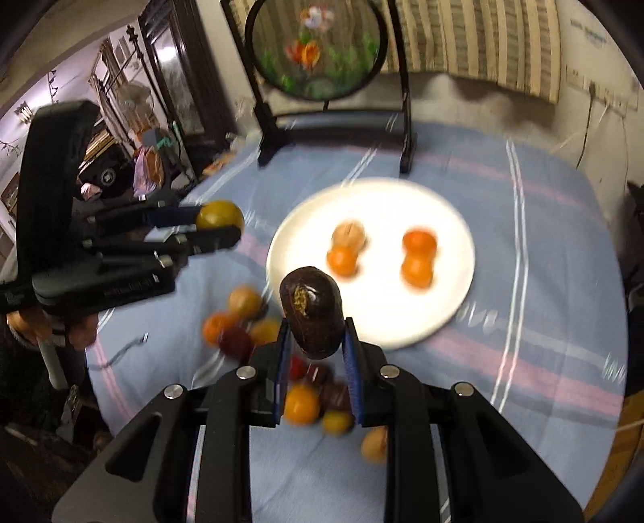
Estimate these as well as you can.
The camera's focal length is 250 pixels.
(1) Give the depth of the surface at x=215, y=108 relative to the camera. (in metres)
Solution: 1.284 metres
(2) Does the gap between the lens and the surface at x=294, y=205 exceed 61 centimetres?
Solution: no
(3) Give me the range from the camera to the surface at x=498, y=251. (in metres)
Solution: 0.262 metres
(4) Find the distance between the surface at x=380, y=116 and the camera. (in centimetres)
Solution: 58.5 centimetres
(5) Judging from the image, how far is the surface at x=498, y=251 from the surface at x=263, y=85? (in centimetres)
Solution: 145.9 centimetres
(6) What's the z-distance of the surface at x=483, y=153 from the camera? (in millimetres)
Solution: 388 millimetres
